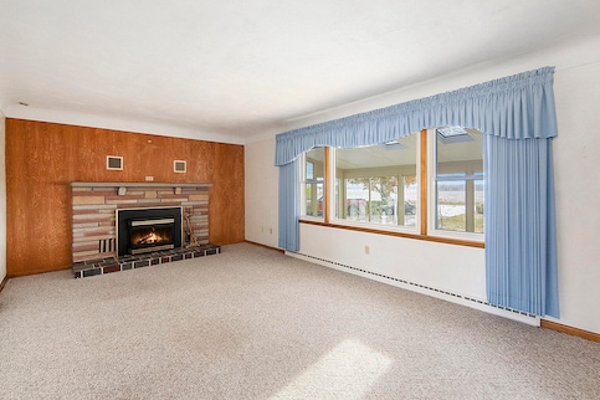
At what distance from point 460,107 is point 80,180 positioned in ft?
17.6

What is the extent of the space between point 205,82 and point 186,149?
9.11 ft

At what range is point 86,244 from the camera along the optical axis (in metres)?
4.65

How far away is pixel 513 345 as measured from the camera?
2.28 meters

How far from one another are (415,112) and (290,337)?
2704mm

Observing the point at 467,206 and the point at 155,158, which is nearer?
the point at 467,206

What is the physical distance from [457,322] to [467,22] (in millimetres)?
2461

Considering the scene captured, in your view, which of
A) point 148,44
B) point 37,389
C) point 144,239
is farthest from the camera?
point 144,239

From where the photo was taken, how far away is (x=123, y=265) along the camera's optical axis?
4488 millimetres

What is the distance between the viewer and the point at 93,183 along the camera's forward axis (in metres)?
4.57

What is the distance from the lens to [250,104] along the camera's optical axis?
4.02 m

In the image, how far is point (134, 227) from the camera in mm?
5040

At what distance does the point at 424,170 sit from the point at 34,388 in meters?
3.72

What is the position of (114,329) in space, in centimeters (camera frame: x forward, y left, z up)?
(264, 159, -111)

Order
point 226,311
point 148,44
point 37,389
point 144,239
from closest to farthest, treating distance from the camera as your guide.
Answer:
point 37,389 < point 148,44 < point 226,311 < point 144,239

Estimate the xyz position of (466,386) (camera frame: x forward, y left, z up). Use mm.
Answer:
(1842, -1030, -1147)

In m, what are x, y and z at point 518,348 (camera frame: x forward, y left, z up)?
(2.25, -1.67, -1.12)

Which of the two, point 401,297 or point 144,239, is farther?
point 144,239

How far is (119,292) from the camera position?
3.55 meters

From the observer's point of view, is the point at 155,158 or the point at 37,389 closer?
the point at 37,389

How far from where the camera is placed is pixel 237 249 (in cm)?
594

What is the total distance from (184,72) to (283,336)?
8.66ft

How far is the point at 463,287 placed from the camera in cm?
304
